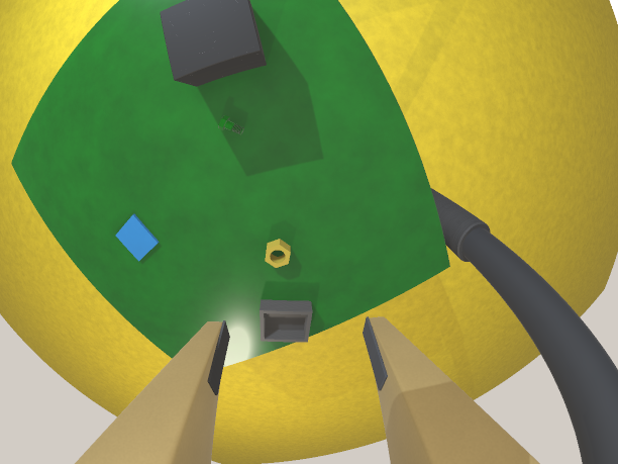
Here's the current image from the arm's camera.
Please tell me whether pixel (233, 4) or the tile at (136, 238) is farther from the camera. That's the tile at (136, 238).
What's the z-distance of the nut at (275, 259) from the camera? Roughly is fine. Roughly 406 mm.
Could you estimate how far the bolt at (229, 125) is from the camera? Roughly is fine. Looks like 303 mm.
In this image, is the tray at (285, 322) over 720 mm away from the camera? no
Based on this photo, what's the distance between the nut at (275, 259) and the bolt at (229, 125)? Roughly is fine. ~221 mm
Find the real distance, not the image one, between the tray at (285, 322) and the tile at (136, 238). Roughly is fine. Close to 333 mm.
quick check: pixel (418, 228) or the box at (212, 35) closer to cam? The box at (212, 35) is closest.
